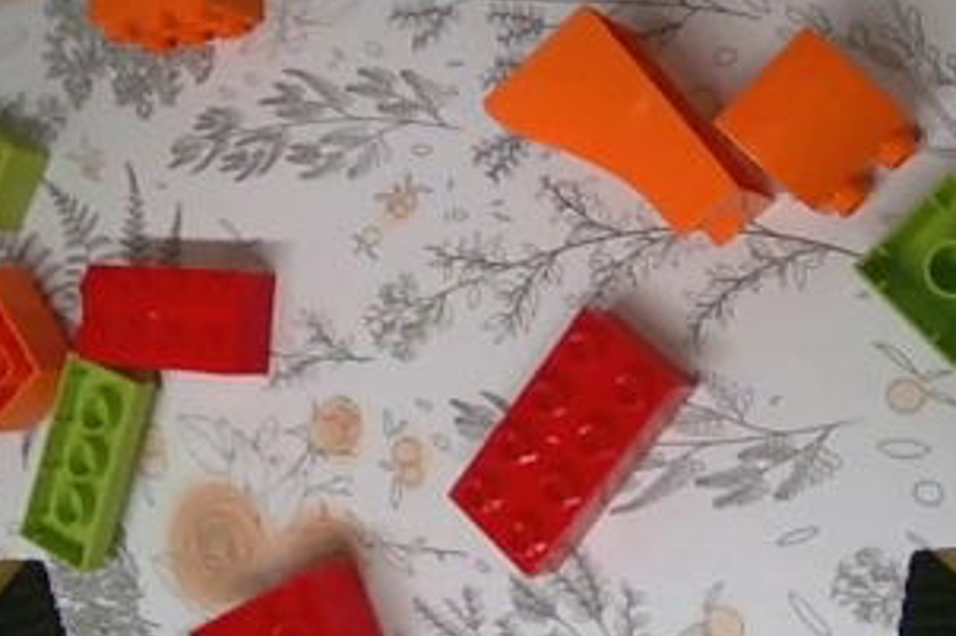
Suppose a gust pushed the lime brick @ (90, 457) leftward in the camera's view. Would that bring it nearer to the orange lego @ (590, 96) side to side?
No
If I tell you to grab whichever is farther right in the image, which do you take, the orange lego @ (590, 96) or the lime brick @ (90, 457)?
The orange lego
